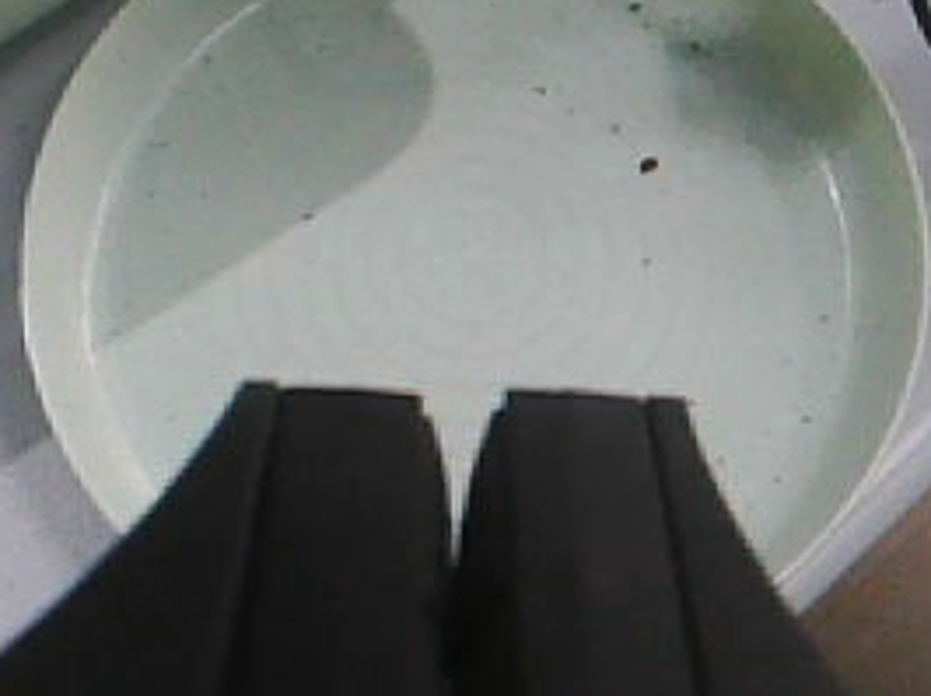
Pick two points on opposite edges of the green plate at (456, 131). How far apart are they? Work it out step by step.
True span ≈ 18.5 cm
Edge pixels: (36, 173), (923, 239)
Span in pixels = √((923 − 36)² + (239 − 173)²) = 889 px
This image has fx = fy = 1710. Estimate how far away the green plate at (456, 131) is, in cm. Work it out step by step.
Distance = focal length × true span / span in pixels = 1710 × 18.5 / 889 = 35.6 cm
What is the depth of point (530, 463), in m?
0.10
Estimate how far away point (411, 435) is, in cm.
10.6
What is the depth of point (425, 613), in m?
0.09
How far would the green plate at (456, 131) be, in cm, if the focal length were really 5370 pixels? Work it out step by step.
Distance = focal length × true span / span in pixels = 5370 × 18.5 / 889 = 111.7 cm
